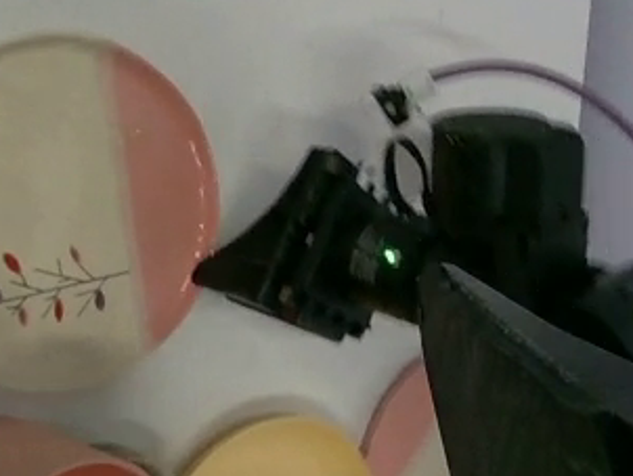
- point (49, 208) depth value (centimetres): 48
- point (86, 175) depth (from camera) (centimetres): 49
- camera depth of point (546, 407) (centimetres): 10
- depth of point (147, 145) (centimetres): 51
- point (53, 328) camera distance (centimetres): 48
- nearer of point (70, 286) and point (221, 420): point (70, 286)
